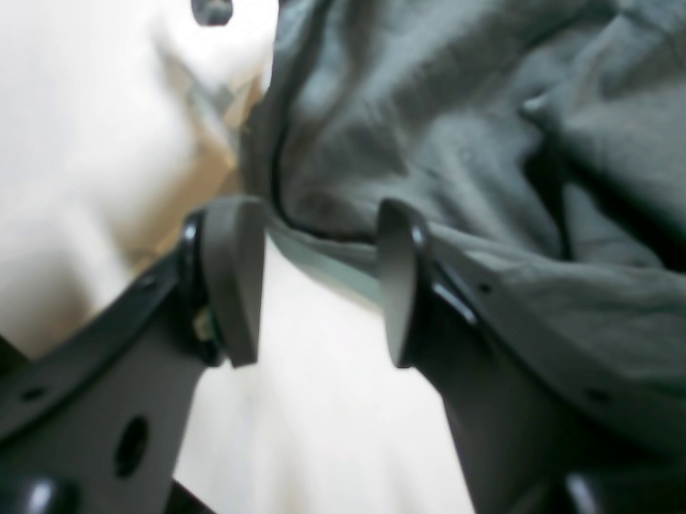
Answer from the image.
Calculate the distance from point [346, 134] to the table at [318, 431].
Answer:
0.141 m
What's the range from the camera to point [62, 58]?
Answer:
0.219 m
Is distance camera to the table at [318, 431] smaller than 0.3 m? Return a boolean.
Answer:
true
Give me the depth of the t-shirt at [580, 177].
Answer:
0.189 m
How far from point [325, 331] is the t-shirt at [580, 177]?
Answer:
0.138 m
